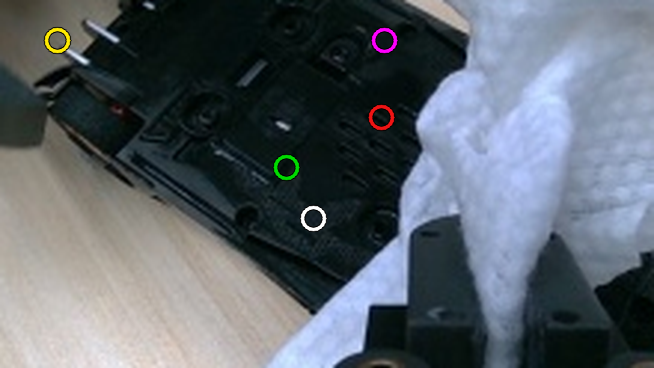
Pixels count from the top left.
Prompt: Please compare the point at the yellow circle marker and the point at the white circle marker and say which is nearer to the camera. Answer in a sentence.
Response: The point at the white circle marker is closer to the camera.

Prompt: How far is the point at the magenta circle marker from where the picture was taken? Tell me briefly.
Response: Somewhere near 144 millimetres.

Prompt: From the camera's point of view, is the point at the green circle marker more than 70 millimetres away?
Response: Yes

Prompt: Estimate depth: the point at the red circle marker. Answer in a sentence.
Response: I'd say 137 millimetres.

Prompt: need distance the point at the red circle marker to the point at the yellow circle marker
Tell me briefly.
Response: Best guess: 134 millimetres.

